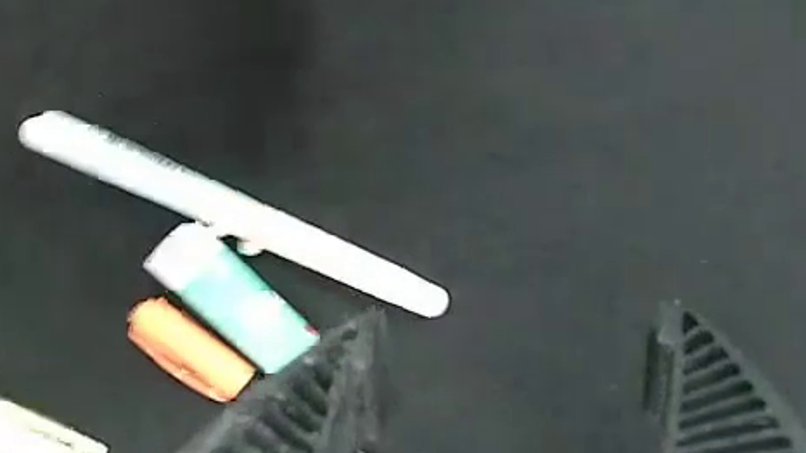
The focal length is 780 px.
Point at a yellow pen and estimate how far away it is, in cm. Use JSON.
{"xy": [7, 426], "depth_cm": 23.8}
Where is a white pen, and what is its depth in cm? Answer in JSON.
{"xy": [232, 215], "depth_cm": 26.0}
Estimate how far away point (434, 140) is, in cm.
28.4
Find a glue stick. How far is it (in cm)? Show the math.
Position in the image: (229, 299)
Endpoints: (207, 326), (255, 273)
Apparent size = √((255 - 207)² + (326 - 273)²) = 72 px
True size ≈ 2.2 cm
Distance from the camera = focal length · true size / apparent size = 780 · 2.2 / 72 = 23.8 cm
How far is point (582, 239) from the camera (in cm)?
30.0
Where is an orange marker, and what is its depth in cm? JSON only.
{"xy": [191, 353], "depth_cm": 24.7}
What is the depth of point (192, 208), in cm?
25.7
